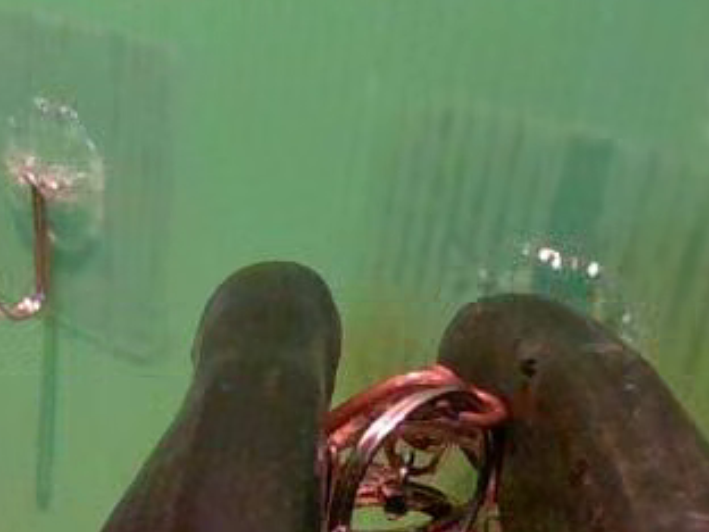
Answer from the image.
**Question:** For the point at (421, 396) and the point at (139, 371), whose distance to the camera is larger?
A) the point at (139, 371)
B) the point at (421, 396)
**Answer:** A

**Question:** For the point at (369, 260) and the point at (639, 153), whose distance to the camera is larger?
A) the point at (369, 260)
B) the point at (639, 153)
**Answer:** A

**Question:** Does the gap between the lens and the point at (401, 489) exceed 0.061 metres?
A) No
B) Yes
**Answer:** B

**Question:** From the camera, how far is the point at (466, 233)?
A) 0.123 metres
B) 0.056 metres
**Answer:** A

